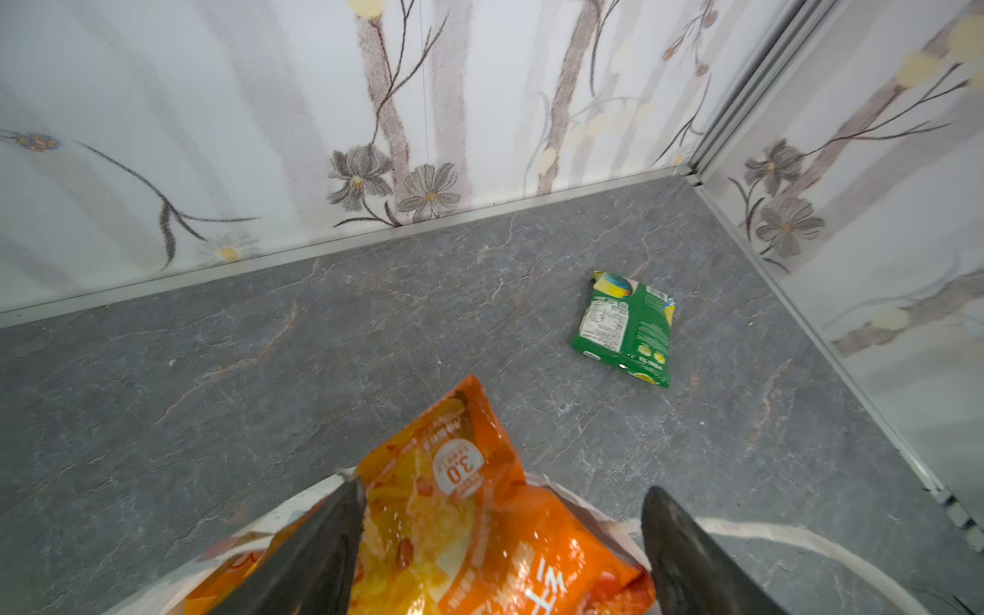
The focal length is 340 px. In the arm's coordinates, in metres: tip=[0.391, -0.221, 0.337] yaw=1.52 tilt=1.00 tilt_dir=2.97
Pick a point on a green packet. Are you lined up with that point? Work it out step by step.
Green packet: at (623, 334)
Spot straight below the gripper: (447, 512)
Offset right in the picture ≈ 0.226 m
Offset up in the picture ≈ 0.198 m
Picture right, in the arm's axes = (cos(yaw), sin(yaw)) = (cos(1.52), sin(1.52)) = (0.051, 0.999)
Picture up, in the arm's axes = (-sin(yaw), cos(yaw)) = (-0.999, 0.051)
Move = offset right · picture right + offset up · picture up = 0.226 · (0.051, 0.999) + 0.198 · (-0.999, 0.051) = (-0.186, 0.236) m
Goal = tip + move = (0.391, -0.221) + (-0.186, 0.236) = (0.205, 0.015) m
Distance to move = √((-0.186)² + 0.236²) = 0.300 m
Lined up (within 0.02 m)? 0.300 ≥ 0.02, so no
